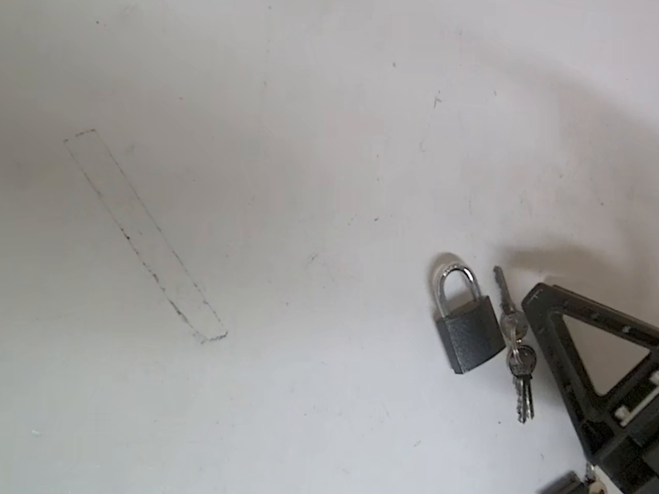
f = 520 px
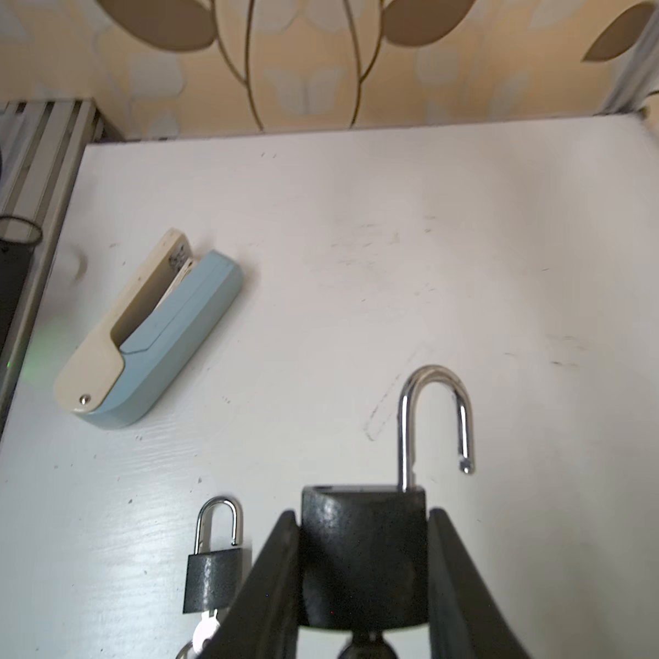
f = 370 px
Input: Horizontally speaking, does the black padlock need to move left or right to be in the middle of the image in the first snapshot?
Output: left
